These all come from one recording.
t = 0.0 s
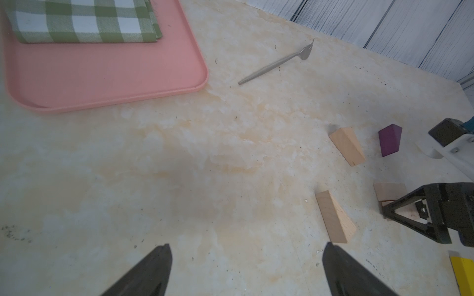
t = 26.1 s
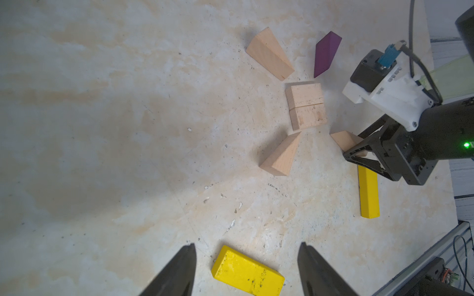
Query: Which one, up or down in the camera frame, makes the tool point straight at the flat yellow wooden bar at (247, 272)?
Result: Head down to aim at the flat yellow wooden bar at (247, 272).
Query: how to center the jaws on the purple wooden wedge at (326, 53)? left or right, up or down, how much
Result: 130 mm to the right and 102 mm up in the tool frame.
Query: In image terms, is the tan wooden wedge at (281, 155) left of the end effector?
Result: No.
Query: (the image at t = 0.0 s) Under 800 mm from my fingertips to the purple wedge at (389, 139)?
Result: Yes.
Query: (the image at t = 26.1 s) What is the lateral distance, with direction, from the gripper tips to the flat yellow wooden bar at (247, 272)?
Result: Estimate: 7 mm to the right.
